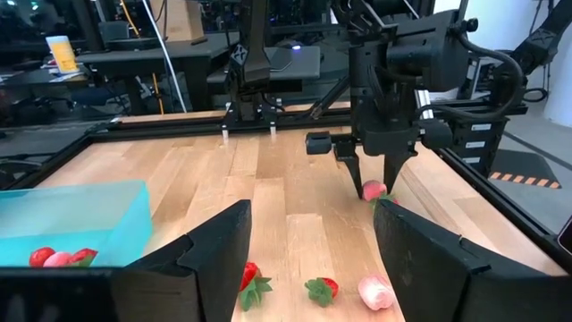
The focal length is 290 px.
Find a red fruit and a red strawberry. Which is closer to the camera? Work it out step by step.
Red fruit: at (40, 255), depth: about 31.9 cm
Red strawberry: at (323, 286), depth: about 26.6 cm
Depths: 26.6 < 31.9
Answer: red strawberry
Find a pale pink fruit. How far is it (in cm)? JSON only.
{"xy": [58, 259], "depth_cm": 30.3}
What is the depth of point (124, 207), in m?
0.378
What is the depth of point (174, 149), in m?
0.601
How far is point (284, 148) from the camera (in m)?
0.582
